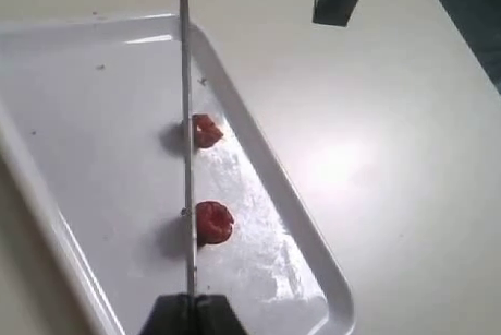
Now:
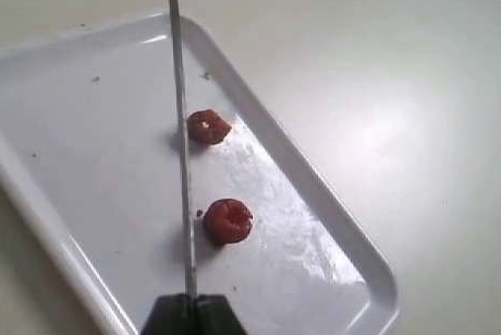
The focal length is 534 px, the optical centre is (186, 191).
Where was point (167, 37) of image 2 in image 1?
[173, 38]
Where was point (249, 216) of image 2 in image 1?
[231, 221]
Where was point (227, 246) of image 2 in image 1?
[206, 246]
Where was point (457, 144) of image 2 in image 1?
[419, 182]
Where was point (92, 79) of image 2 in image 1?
[97, 66]
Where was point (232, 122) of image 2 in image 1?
[223, 130]
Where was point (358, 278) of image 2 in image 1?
[320, 294]
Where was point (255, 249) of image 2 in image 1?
[231, 253]
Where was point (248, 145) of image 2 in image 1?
[235, 154]
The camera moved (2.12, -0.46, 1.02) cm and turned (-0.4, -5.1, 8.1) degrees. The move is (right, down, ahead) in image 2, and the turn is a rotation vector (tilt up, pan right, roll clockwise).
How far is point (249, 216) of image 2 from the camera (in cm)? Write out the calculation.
In image 1: (231, 221)
Lens distortion: small
Without the rotation = (231, 221) rotated by (0.4, 5.1, -8.1) degrees = (283, 208)
Parallax in x = 283 - 249 = 34 px
Pixels from centre = 283 - 186 = 97 px
Depth = (focal length · move right - pixels from centre · move ahead) / parallax = (534 · 2.12 - 97 · 1.02) / 34 = (1132.08 - 98.94) / 34 = 1033.14 / 34 = 30.4 cm
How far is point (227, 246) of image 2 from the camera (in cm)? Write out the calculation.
In image 1: (206, 246)
Lens distortion: small
Without the rotation = (206, 246) rotated by (0.4, 5.1, -8.1) degrees = (261, 236)
Parallax in x = 261 - 227 = 34 px
Pixels from centre = 261 - 186 = 75 px
Depth = (focal length · move right - pixels from centre · move ahead) / parallax = (534 · 2.12 - 75 · 1.02) / 34 = (1132.08 - 76.5) / 34 = 1055.58 / 34 = 31.0 cm
